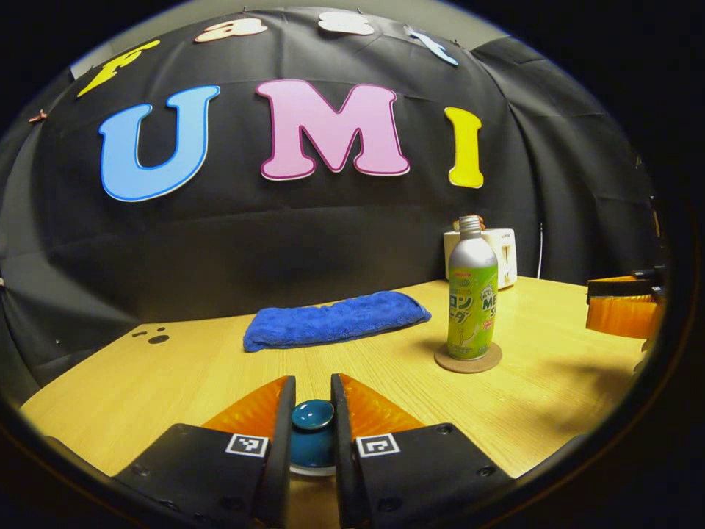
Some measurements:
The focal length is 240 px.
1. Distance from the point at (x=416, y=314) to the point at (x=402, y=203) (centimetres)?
The distance is about 33 cm.
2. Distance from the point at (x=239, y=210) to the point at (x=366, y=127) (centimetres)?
The distance is about 38 cm.
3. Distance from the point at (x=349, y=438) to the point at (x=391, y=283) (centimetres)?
The distance is about 58 cm.
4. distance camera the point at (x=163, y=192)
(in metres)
That's 0.37 m.
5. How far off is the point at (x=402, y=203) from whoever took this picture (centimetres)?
Estimated at 58 cm.
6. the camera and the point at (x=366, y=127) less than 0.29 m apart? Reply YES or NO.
NO.
